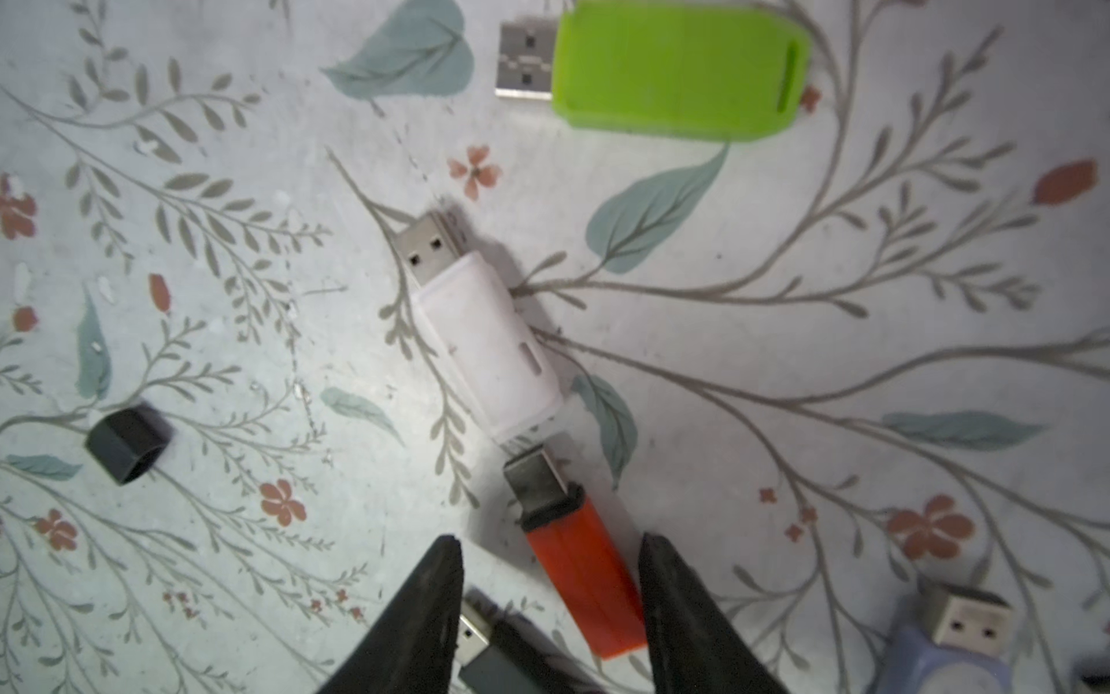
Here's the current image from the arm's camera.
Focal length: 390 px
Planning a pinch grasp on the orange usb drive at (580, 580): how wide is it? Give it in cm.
2 cm

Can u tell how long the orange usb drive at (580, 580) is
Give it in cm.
5 cm

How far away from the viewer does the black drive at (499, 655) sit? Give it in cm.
10 cm

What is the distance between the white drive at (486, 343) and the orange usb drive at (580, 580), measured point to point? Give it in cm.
6 cm

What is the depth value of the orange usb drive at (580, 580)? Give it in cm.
9 cm

